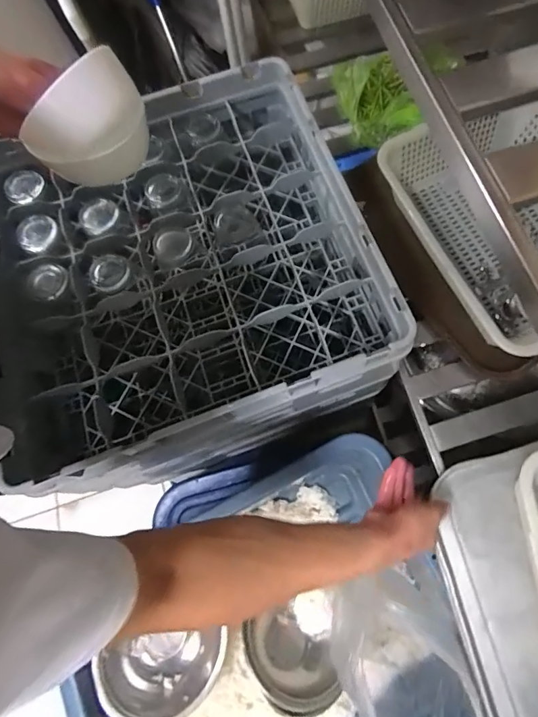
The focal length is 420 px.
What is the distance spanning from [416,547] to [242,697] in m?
0.431

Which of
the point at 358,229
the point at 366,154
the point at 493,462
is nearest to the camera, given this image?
the point at 358,229

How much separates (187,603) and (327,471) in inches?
18.41

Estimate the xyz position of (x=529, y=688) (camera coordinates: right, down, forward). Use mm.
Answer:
(323, 393, 544)

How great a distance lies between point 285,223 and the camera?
670 millimetres

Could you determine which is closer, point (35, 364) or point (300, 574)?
point (300, 574)

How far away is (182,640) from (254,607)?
39.1 cm

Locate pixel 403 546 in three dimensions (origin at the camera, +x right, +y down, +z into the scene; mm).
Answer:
(145, 189, 457)

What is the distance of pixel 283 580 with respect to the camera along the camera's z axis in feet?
1.349

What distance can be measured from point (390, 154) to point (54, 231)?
52.2 cm

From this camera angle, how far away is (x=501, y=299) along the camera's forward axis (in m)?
0.660

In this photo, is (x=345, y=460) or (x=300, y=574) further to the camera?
(x=345, y=460)

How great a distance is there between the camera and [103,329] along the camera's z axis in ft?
2.187

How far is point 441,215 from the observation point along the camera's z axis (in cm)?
71.0

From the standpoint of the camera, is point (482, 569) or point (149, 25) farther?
point (149, 25)

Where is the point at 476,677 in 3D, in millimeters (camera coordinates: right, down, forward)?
(252, 368, 532)

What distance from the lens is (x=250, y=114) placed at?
2.192 feet

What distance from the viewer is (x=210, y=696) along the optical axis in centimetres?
68.9

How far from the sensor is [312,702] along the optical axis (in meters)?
0.643

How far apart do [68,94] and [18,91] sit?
79mm

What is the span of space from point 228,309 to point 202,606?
374 mm

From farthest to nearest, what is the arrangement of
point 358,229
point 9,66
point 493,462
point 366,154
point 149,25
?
point 149,25, point 366,154, point 493,462, point 358,229, point 9,66

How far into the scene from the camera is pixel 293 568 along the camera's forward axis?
417 millimetres
